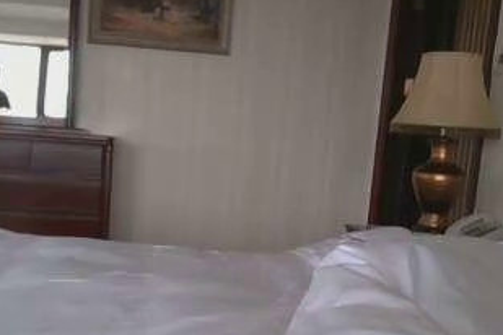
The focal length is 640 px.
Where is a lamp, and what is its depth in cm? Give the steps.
Pixel: (448, 100)
Edges: (414, 190), (477, 53)
Span in pixels = √((477 - 414)² + (190 - 53)²) = 151 px
Physical span ≈ 58.9 cm
Distance from the camera = focal length · physical span / span in pixels = 640 · 58.9 / 151 = 249.6 cm
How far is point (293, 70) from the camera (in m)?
3.78
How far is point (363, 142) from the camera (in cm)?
390.6
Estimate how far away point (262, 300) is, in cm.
124.5
